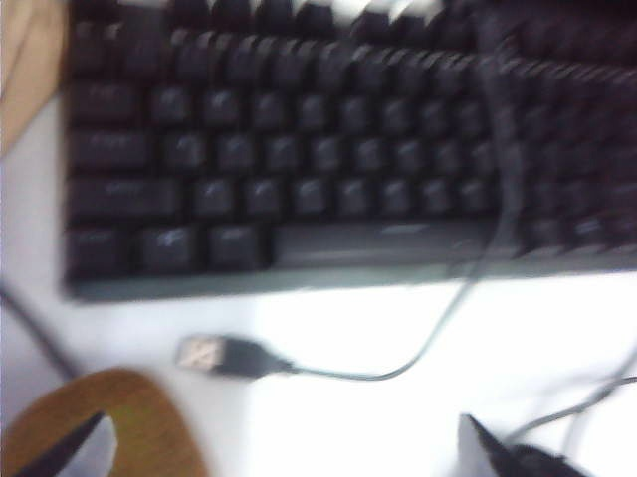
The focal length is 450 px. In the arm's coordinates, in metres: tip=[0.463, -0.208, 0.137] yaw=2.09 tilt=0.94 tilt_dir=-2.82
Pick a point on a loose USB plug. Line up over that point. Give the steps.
Loose USB plug: at (221, 356)
Spot straight below the gripper: (237, 426)
Offset right in the picture ≈ -0.010 m
Offset up in the picture ≈ 0.025 m
Picture right, in the arm's axes = (cos(yaw), sin(yaw)) = (cos(2.09), sin(2.09)) = (-0.496, 0.868)
Picture up, in the arm's axes = (-sin(yaw), cos(yaw)) = (-0.868, -0.496)
Move = offset right × picture right + offset up × picture up = -0.010 × (-0.496, 0.868) + 0.025 × (-0.868, -0.496) = (-0.017, -0.021) m
New position = tip + move = (0.463, -0.208) + (-0.017, -0.021) = (0.446, -0.229) m
Length of the move = √((-0.017)² + (-0.021)²) = 0.027 m
Lined up to begin with (within 0.02 m)? 0.027 ≥ 0.02, so no
